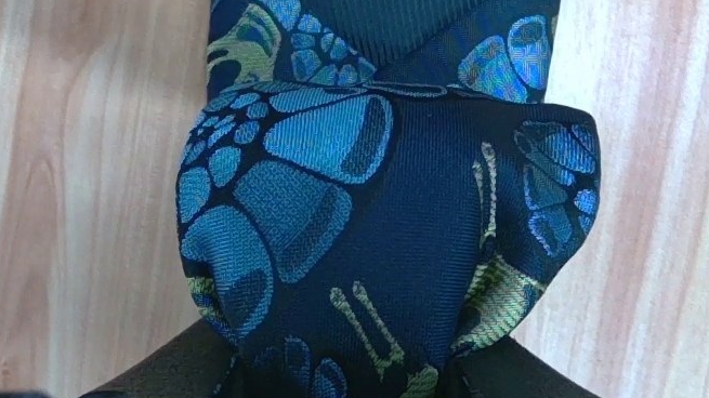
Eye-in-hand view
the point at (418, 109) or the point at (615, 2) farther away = The point at (615, 2).
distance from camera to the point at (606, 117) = 16.4 centimetres.
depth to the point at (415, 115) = 10.4 centimetres.
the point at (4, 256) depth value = 16.7 centimetres.
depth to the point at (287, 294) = 9.9 centimetres.
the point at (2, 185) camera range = 16.6 centimetres.
